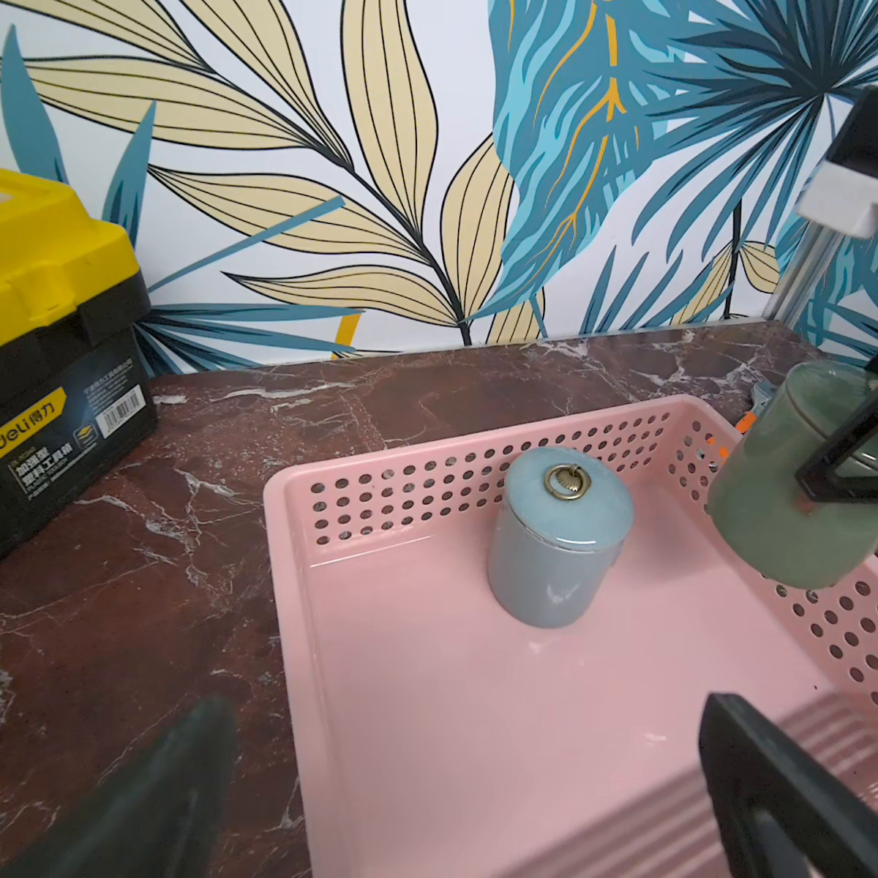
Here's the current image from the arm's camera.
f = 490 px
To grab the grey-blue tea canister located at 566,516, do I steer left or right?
Right

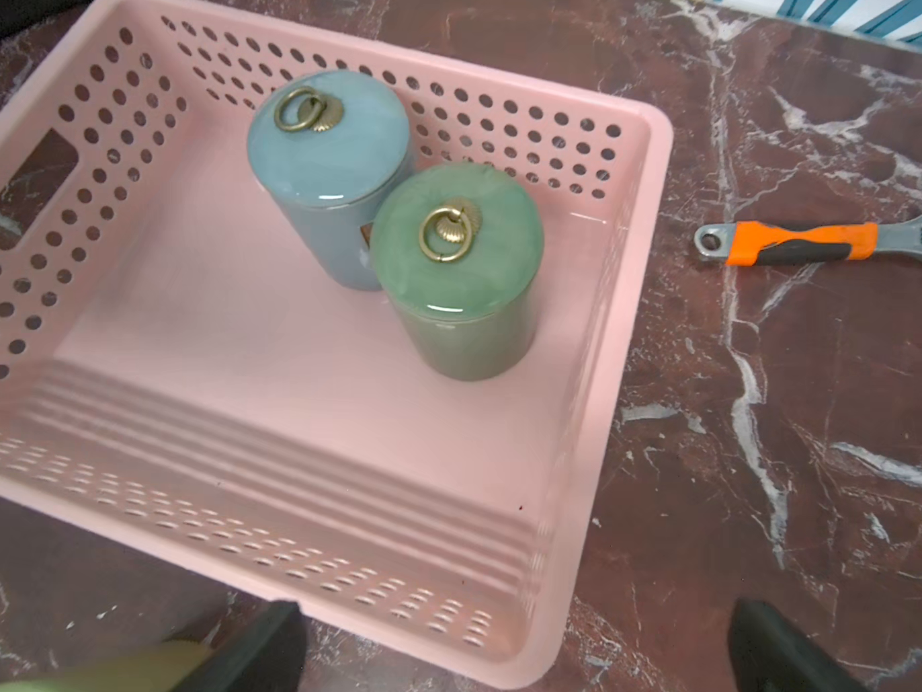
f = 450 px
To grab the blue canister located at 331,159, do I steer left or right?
Left

